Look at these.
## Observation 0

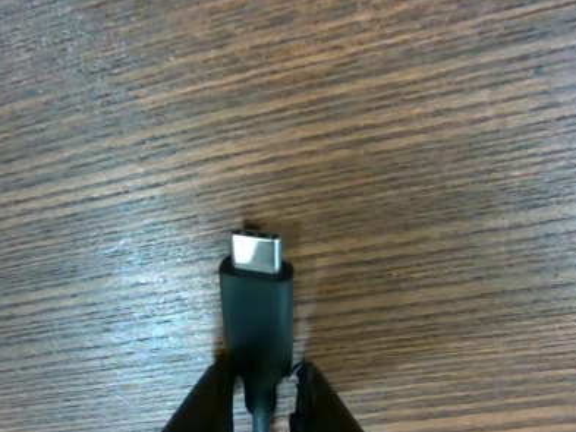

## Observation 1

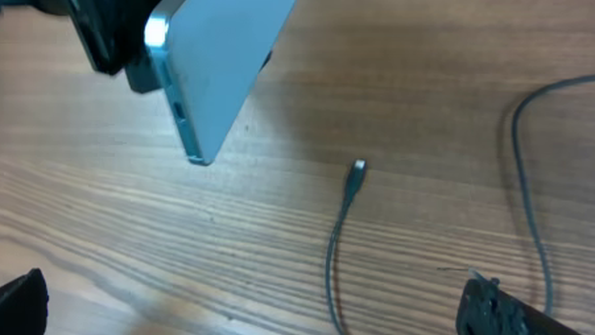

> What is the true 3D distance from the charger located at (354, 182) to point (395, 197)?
0.038 m
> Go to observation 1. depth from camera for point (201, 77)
0.154 m
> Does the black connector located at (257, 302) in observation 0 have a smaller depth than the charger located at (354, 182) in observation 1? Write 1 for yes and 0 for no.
1
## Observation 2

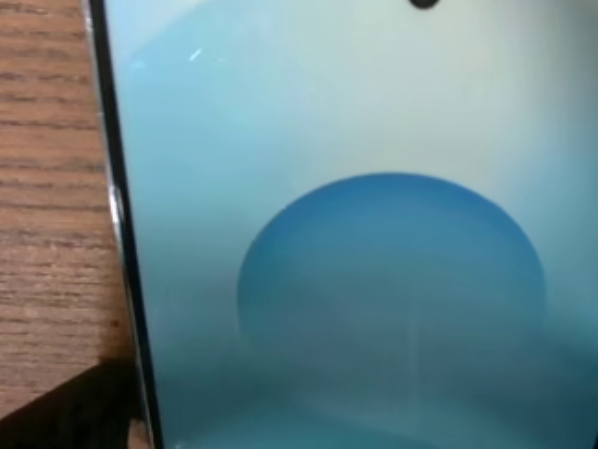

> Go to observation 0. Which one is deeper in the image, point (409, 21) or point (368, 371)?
point (368, 371)
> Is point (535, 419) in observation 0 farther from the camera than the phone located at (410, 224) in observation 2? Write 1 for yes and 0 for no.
1
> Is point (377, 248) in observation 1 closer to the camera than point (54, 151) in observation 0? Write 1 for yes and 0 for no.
0
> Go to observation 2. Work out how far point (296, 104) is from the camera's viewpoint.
0.066 m
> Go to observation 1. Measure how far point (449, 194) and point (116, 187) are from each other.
0.356 m
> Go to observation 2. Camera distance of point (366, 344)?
0.081 m
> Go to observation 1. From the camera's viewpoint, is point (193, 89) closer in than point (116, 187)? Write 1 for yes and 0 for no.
1
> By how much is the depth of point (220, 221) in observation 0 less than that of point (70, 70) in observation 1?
0.449 m
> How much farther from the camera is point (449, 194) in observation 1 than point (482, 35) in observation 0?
0.318 m
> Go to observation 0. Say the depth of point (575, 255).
0.078 m
